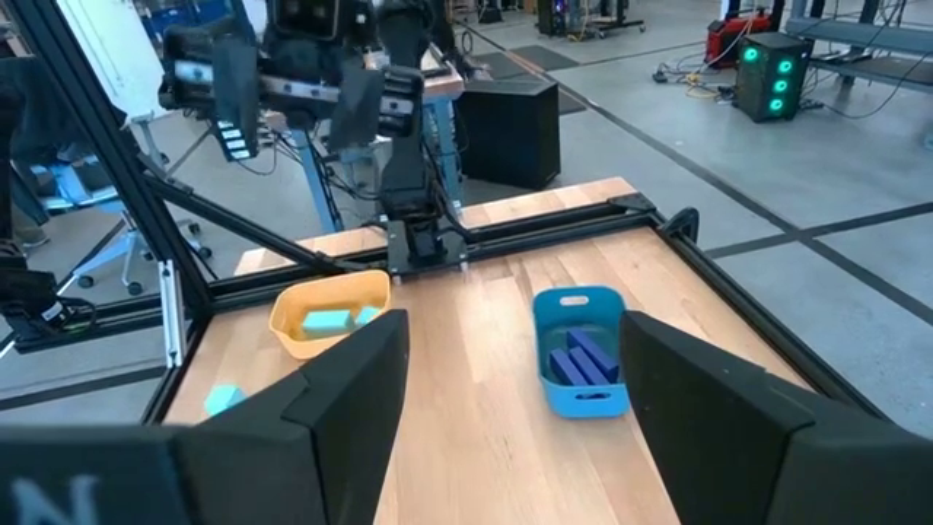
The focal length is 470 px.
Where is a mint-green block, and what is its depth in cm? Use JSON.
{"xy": [225, 395], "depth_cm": 54.6}
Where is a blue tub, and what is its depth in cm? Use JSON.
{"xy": [585, 306], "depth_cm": 57.9}
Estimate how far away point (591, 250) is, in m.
0.738
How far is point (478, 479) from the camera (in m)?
0.447
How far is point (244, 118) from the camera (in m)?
0.350
